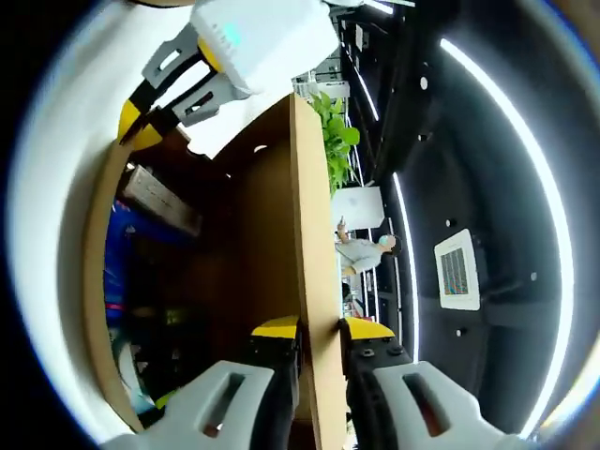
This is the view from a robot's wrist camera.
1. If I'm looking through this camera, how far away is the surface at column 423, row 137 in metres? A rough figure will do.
Approximately 3.0 metres
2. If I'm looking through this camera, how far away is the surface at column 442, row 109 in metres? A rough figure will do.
Approximately 2.2 metres
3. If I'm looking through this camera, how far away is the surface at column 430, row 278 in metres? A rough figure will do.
Approximately 3.1 metres
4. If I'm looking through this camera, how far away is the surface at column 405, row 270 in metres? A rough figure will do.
Approximately 4.1 metres
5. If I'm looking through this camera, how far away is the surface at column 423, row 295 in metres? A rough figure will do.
Approximately 3.2 metres
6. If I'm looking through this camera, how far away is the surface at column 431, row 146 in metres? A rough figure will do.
Approximately 2.8 metres
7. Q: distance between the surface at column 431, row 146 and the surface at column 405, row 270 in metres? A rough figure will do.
Approximately 2.8 metres
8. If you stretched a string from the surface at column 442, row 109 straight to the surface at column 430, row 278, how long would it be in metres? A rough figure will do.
Approximately 2.9 metres
